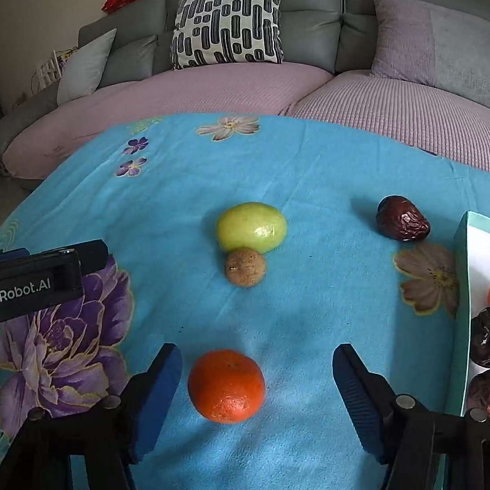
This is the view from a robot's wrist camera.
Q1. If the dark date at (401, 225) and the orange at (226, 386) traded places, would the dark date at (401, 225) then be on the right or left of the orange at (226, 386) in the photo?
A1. left

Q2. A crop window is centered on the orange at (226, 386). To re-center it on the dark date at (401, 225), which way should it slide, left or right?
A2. right

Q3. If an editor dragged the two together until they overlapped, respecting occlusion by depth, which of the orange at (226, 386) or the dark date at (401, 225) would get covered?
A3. the dark date

